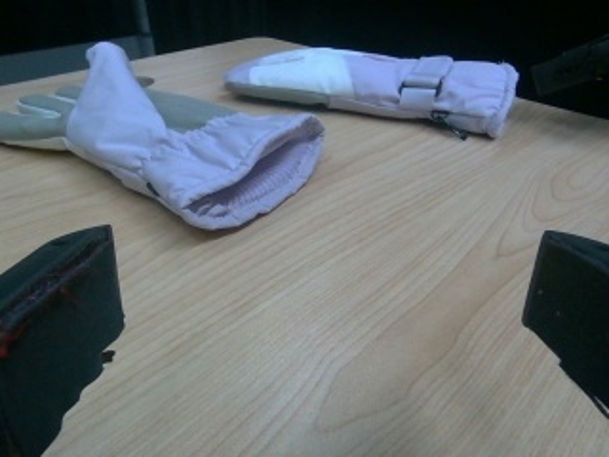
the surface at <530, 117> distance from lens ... 0.355 m.
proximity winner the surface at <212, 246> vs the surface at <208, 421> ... The surface at <208, 421>.
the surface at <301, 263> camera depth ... 0.197 m.
